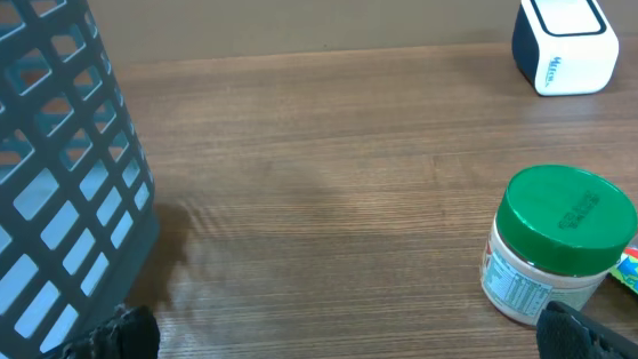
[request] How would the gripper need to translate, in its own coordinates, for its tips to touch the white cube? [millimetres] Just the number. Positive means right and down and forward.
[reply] [239, -43, 376]
